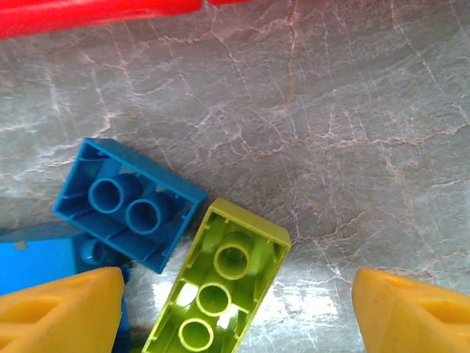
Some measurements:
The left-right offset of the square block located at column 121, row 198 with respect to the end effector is 0.043 meters left.
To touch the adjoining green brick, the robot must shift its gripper 0.004 meters left, 0.012 meters down and 0.005 meters forward.
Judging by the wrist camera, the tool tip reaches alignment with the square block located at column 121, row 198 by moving up.
